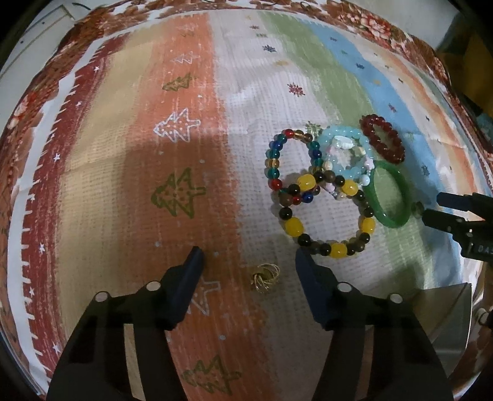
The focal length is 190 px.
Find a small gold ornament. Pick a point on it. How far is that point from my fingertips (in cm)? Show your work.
Where the fingertips would meet: at (249, 253), depth ≈ 13.1 cm
Small gold ornament: at (264, 277), depth ≈ 12.2 cm
Forward = object depth − fingertip depth = 12.2 − 13.1 = -0.9 cm
Right of the fingertips ≈ 1.0 cm
Down from the fingertips ≈ 1.5 cm
Distance = √(forward² + right² + down²) = √((-0.9)² + 1.0² + 1.5²) = 2.0 cm
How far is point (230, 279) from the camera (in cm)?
11.9
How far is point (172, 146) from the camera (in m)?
0.147
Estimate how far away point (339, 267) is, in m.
0.131
